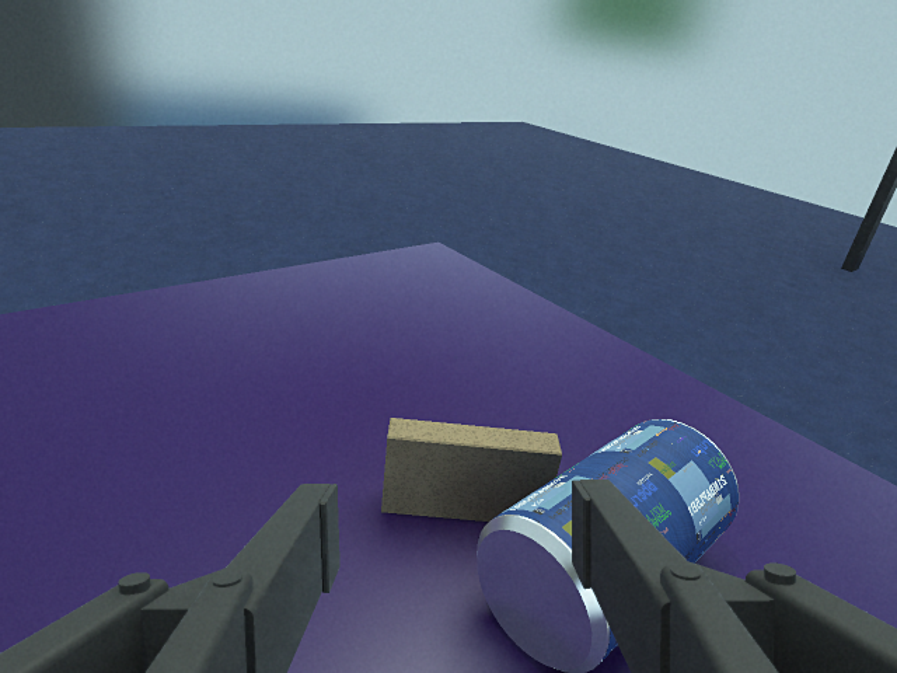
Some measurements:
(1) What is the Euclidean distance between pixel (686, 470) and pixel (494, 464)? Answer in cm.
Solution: 8.9 cm
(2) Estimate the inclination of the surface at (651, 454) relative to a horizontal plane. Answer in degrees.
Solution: 4 degrees
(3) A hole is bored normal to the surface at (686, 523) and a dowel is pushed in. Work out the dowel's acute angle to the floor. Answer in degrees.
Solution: 38 degrees
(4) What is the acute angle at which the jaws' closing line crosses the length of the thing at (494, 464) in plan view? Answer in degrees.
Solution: 0 degrees
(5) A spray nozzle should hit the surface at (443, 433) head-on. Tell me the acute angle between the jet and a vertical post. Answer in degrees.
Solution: 1 degree
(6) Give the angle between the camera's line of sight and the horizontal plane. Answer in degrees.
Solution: 28 degrees
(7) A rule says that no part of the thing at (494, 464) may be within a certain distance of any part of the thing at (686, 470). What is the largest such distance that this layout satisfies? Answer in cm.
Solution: 0.4 cm
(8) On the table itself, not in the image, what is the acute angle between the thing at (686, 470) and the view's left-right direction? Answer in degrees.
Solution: 43 degrees
